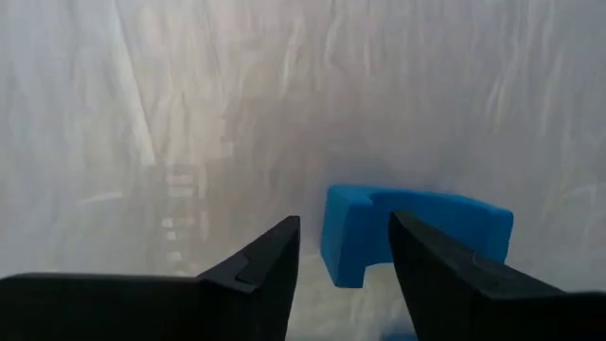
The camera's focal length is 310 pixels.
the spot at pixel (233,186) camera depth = 11.8 cm.
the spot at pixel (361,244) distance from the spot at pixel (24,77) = 12.6 cm.
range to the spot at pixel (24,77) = 10.2 cm.
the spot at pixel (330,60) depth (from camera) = 11.6 cm.
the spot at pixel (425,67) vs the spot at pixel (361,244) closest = The spot at pixel (361,244).
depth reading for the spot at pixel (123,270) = 11.6 cm.
